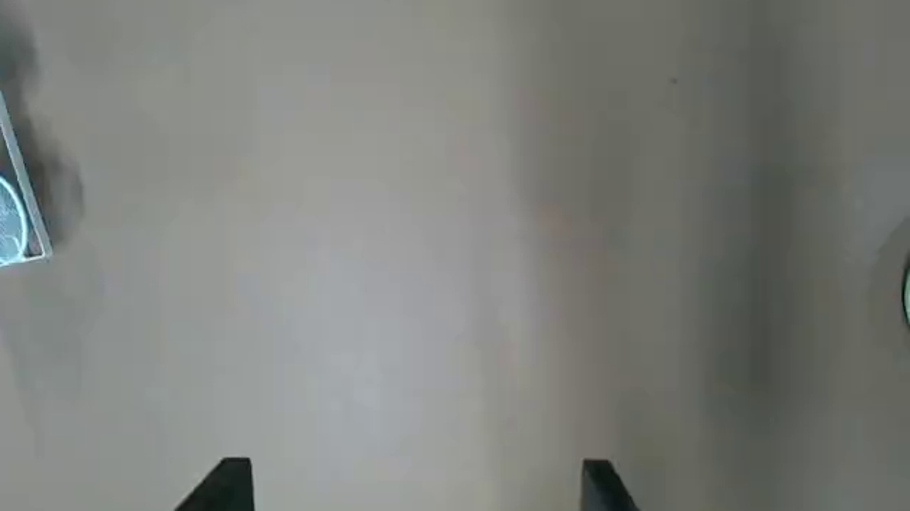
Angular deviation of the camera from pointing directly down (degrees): 7
